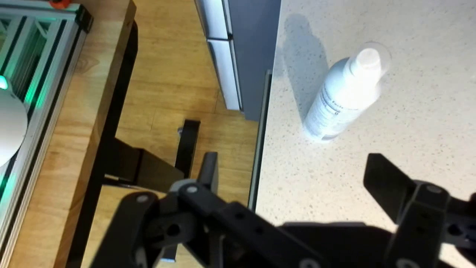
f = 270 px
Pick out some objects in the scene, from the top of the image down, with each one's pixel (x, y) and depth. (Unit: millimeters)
1. stainless steel refrigerator: [240, 35], 744 mm
2. white spray bottle: [351, 85], 271 mm
3. white round device: [13, 117], 427 mm

